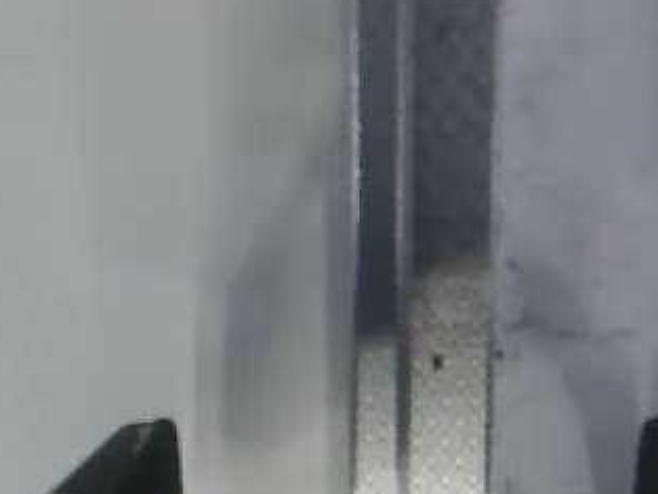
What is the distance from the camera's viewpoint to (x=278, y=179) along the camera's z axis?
0.12 metres

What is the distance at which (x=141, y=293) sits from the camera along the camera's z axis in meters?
0.12

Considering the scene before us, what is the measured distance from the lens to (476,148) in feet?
0.39

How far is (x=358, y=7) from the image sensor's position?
0.12 metres

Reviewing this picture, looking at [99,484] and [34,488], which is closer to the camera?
[99,484]

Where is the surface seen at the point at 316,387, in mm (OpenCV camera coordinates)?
(-2, 17, 128)

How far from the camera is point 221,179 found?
0.12 m

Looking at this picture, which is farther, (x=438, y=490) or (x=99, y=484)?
(x=438, y=490)

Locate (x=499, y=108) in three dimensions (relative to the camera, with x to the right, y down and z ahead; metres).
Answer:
(0.019, -0.016, 0.117)

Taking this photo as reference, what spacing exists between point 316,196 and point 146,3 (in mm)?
29

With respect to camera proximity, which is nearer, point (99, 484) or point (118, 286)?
point (99, 484)

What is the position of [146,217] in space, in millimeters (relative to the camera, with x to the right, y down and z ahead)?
(-21, -3, 123)

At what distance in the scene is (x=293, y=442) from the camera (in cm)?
13.0

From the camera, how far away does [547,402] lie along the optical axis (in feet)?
0.41

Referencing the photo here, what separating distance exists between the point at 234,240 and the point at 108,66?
25 millimetres

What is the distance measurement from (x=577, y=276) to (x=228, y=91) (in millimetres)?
46

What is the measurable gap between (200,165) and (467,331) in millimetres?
37

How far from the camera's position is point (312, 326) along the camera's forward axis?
4.96 inches

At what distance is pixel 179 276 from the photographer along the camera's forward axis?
12.5cm

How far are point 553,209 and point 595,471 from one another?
3.4cm

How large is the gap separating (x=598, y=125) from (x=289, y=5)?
0.04 metres
